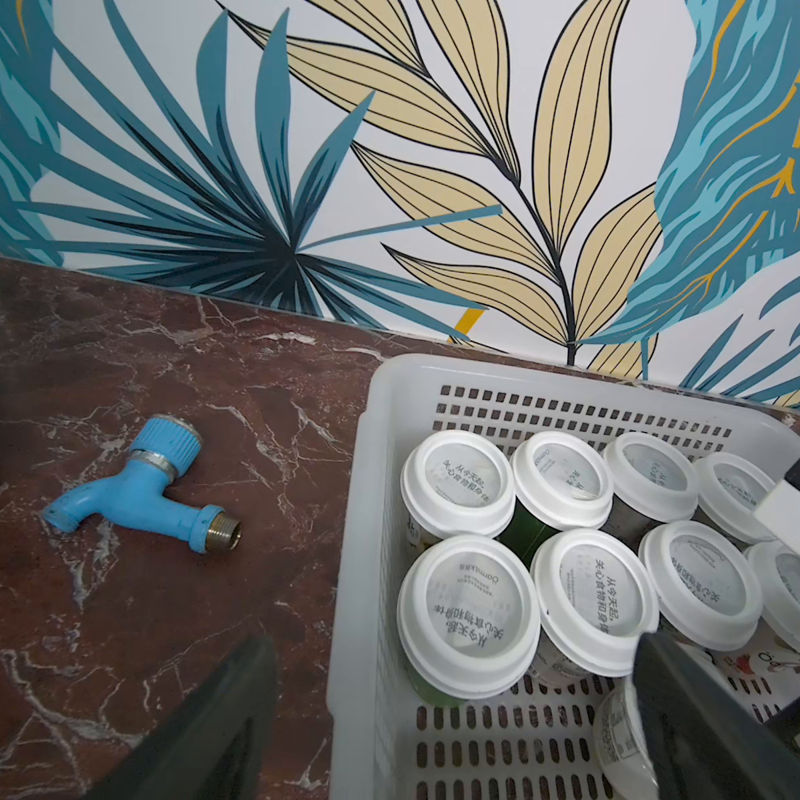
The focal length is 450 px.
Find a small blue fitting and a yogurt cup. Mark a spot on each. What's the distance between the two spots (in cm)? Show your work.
Small blue fitting: at (128, 498), depth ≈ 27.6 cm
Yogurt cup: at (465, 601), depth ≈ 22.8 cm
Offset in the image plane ≈ 21.0 cm
Depth offset = 27.6 - 22.8 = 4.8 cm
Distance = √(offset in the image plane² + depth offset²) = √(21.0² + 4.8²) = 21.5 cm
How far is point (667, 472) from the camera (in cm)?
34.1
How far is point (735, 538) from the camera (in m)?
0.328
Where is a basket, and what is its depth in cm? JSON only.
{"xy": [510, 745], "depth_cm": 25.2}
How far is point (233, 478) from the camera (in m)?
0.331
